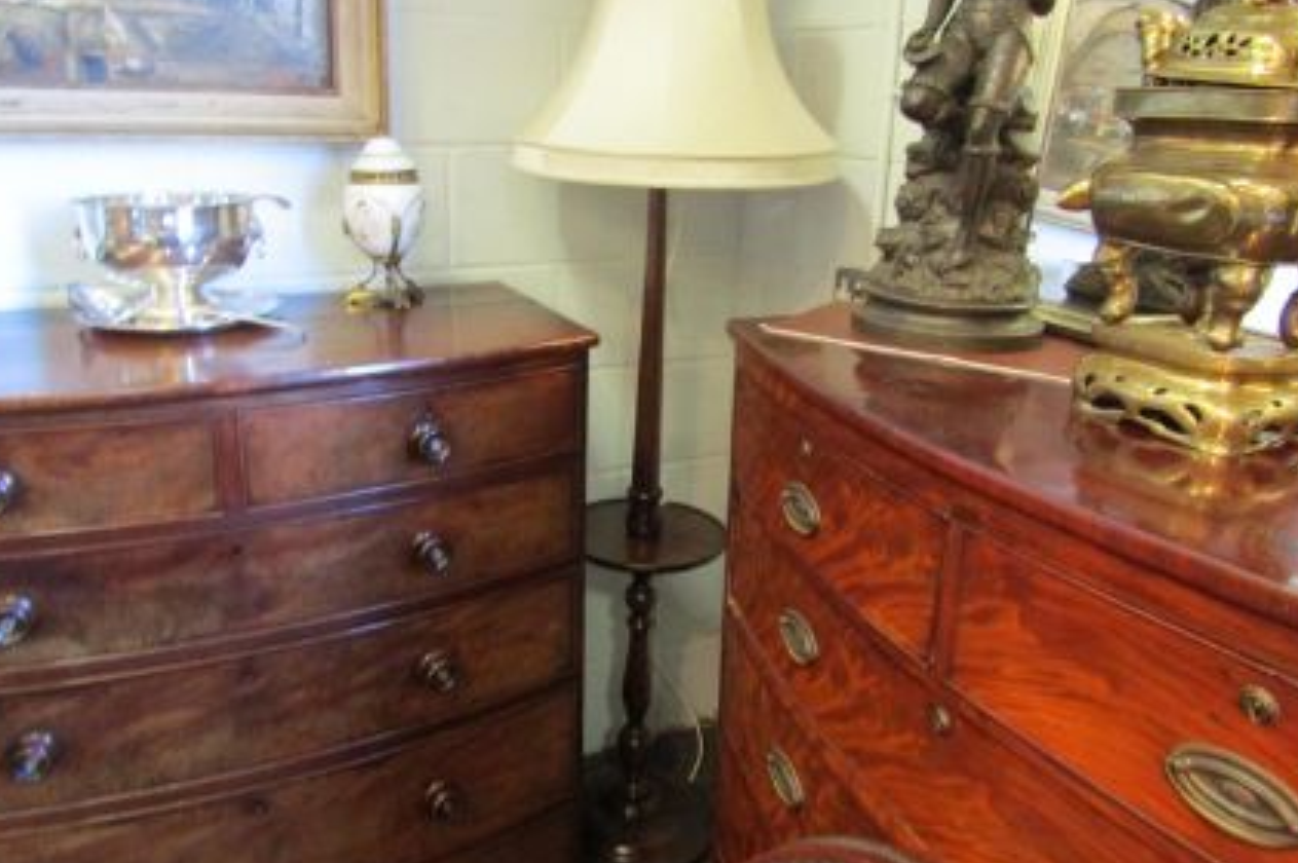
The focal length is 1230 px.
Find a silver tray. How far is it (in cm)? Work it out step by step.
Position in the image: (164, 322)
Edges: (69, 303), (272, 309)
Span in pixels = sqrt((272 - 69)**2 + (309 - 303)**2) = 203 px
Physical span ~ 28.7 cm
Distance = focal length * physical span / span in pixels = 1230 * 28.7 / 203 = 173.9 cm
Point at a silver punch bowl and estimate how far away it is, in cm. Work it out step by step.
Position in the image: (171, 241)
Edges: (78, 241), (260, 238)
Span in pixels = sqrt((260 - 78)**2 + (241 - 238)**2) = 182 px
Physical span ~ 24.9 cm
Distance = focal length * physical span / span in pixels = 1230 * 24.9 / 182 = 168.3 cm
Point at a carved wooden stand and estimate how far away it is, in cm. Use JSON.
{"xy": [649, 550], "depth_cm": 207.0}
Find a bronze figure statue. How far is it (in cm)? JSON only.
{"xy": [972, 130], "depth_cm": 149.1}
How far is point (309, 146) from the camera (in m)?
2.00
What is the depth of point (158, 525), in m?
1.52
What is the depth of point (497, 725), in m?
1.83
